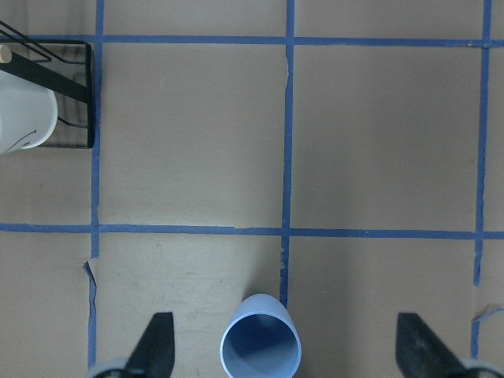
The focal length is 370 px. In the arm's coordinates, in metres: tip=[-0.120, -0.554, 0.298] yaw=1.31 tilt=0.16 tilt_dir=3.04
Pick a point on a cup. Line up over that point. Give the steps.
Cup: pixel (260, 342)
Where the gripper would land: (272, 246)
Offset right in the picture: about -0.018 m
Offset up in the picture: about -0.115 m
Picture right, in the arm's axes = (cos(yaw), sin(yaw)) = (cos(1.31), sin(1.31)) = (0.258, 0.966)
Picture up, in the arm's axes = (-sin(yaw), cos(yaw)) = (-0.966, 0.258)
Move = offset right * picture right + offset up * picture up = -0.018 * (0.258, 0.966) + (-0.115) * (-0.966, 0.258) = (0.106, -0.047) m
New position = tip + move = (-0.120, -0.554) + (0.106, -0.047) = (-0.014, -0.601) m
Length of the move = sqrt(0.106^2 + (-0.047)^2) = 0.116 m
Lined up before the move (within 0.02 m)? 0.116 >= 0.02, so no
